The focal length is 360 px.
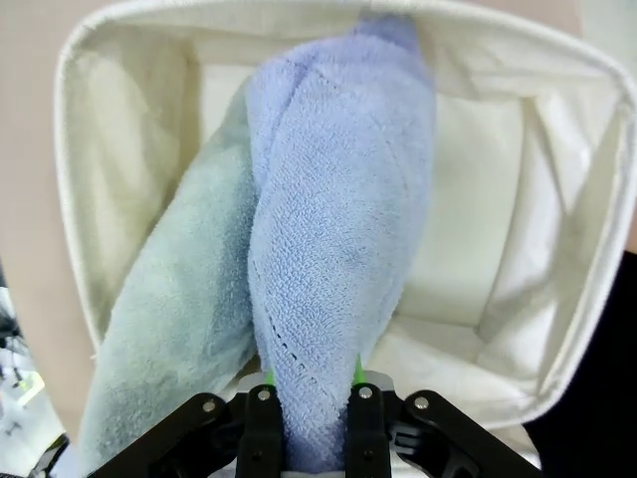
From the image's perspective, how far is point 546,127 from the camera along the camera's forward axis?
19.5 centimetres

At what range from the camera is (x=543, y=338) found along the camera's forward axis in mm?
209

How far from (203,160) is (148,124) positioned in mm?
43

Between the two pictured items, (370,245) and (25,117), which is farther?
(25,117)

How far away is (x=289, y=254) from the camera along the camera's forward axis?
0.120 metres

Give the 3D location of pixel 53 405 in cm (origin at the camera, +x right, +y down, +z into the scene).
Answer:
(-39.8, 23.8, 40.1)

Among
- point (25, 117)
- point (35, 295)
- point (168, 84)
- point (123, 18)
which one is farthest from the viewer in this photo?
point (35, 295)

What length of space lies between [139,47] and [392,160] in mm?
144

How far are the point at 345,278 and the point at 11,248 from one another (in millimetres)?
416

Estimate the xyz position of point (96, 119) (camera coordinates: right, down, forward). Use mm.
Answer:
(-107, -62, 144)

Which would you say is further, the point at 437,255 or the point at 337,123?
the point at 437,255

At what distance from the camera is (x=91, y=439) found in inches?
4.33

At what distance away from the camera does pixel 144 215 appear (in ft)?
0.638

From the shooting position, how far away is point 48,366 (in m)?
0.370

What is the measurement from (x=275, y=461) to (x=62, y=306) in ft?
1.230

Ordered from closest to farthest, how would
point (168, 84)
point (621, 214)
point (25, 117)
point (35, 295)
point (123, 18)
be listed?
point (123, 18)
point (621, 214)
point (168, 84)
point (25, 117)
point (35, 295)

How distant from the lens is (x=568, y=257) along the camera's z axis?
0.663 ft

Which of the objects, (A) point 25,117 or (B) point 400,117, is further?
(A) point 25,117

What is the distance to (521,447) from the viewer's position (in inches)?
7.30

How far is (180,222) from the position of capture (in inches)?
6.59

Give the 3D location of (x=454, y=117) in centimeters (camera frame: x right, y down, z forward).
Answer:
(9.6, -9.2, 23.4)

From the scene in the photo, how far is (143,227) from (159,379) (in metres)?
0.093

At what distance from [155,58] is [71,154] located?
83 millimetres
